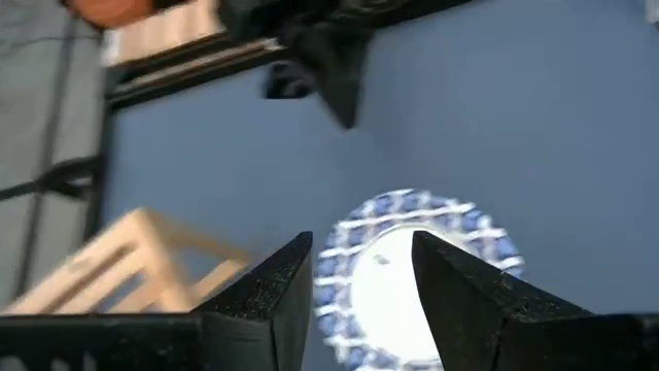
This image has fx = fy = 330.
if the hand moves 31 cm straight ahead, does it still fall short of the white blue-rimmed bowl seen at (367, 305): No
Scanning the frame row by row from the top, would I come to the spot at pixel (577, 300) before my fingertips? No.
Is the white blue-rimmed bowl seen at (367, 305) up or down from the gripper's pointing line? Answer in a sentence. For pointing at the white blue-rimmed bowl seen at (367, 305), the required vertical shift in the end effector's frame is down.
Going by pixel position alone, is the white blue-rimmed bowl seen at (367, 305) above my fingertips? No.
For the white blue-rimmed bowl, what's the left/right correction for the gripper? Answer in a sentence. The off-center distance of the white blue-rimmed bowl from the gripper centerline is 2.4 cm right.
